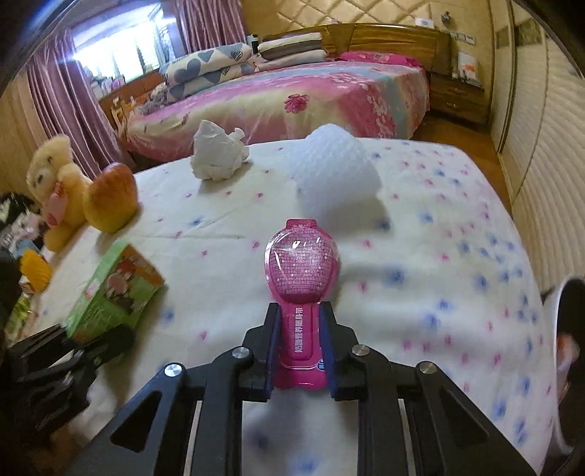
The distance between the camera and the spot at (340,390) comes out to 6 cm.
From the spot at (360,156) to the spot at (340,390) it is 14 cm.
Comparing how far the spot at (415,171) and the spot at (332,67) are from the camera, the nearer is the spot at (415,171).
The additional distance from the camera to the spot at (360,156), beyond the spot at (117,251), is 3 cm.
